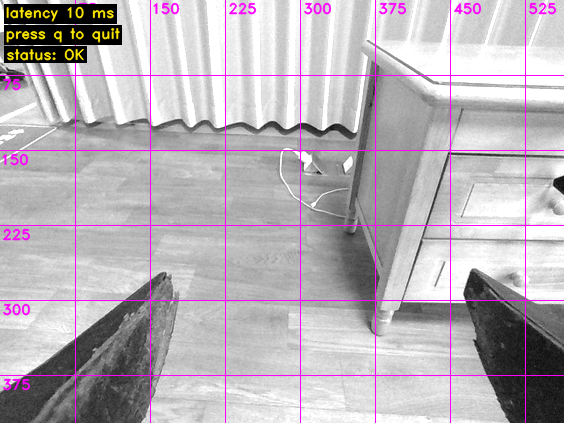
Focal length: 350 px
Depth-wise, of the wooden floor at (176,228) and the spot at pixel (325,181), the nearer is the wooden floor at (176,228).
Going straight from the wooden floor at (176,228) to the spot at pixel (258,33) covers 3.0 ft.
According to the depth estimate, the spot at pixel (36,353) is 2.3 ft from the camera.
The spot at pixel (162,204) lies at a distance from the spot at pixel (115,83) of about 2.6 ft.
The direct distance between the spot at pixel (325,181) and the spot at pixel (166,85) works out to 2.9 ft.
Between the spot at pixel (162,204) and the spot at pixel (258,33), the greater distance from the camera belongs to the spot at pixel (258,33).
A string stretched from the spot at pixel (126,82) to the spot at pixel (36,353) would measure 4.3 ft.
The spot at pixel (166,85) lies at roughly 5.3 ft from the camera.
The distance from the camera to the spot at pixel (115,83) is 5.2 ft.
